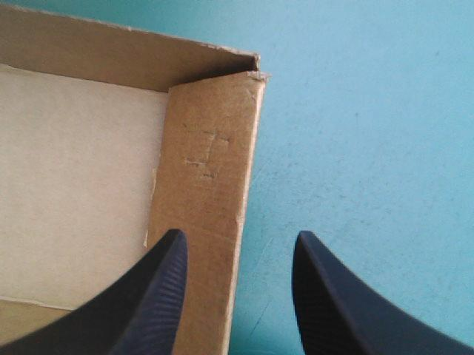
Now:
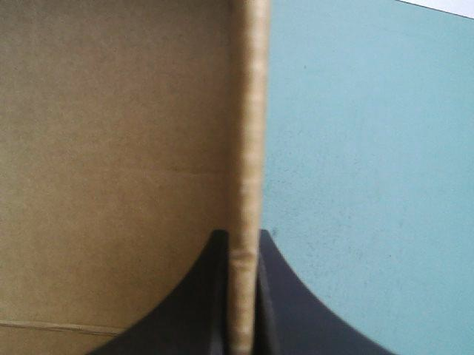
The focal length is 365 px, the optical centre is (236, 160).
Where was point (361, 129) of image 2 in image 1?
out of view
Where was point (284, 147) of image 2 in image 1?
[378, 174]
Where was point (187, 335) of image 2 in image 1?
on the gripper
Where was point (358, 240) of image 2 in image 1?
[453, 323]
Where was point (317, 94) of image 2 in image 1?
[442, 99]
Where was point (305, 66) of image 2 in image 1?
[434, 53]
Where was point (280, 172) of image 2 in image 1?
[364, 210]
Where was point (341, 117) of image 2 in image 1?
[471, 141]
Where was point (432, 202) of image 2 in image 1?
out of view
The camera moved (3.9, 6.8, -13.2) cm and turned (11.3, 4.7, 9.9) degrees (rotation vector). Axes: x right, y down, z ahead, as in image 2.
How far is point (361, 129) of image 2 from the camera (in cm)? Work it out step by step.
Same point in image 1: out of view, so can't triangulate
Depth by eye ≈ 45.3 cm
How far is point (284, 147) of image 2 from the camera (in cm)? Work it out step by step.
Same point in image 1: (378, 174)
Lens distortion: small
Without the rotation = (378, 174) rotated by (-11.3, -4.7, -9.9) degrees = (354, 224)
Shift in y = 224 - 147 = 77 px
Pixels from centre = 224 - 160 = 64 px
Depth = (focal length × move down - pixels from centre × move ahead) / shift = (365 × 6.8 - 64 × (-13.2)) / 77 = (2482 - (-844.8)) / 77 = 3326.8 / 77 = 43.2 cm
